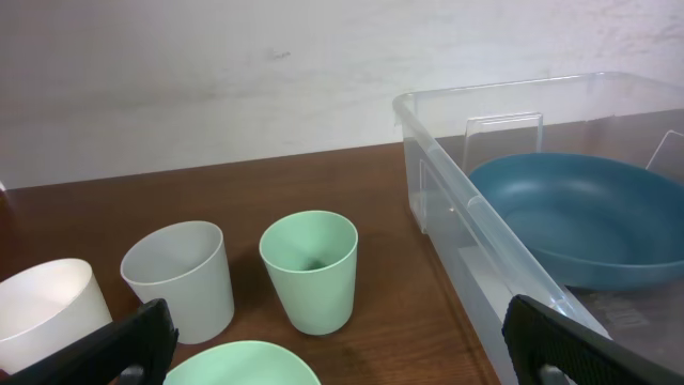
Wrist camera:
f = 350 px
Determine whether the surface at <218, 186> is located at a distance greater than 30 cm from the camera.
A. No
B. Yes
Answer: B
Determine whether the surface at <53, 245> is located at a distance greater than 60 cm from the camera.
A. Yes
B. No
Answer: B
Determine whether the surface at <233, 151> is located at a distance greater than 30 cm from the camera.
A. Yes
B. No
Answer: A
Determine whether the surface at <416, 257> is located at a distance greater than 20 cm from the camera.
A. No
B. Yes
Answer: B
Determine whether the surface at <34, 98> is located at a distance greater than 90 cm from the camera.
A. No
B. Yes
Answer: A
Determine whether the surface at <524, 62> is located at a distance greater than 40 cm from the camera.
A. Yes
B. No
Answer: A
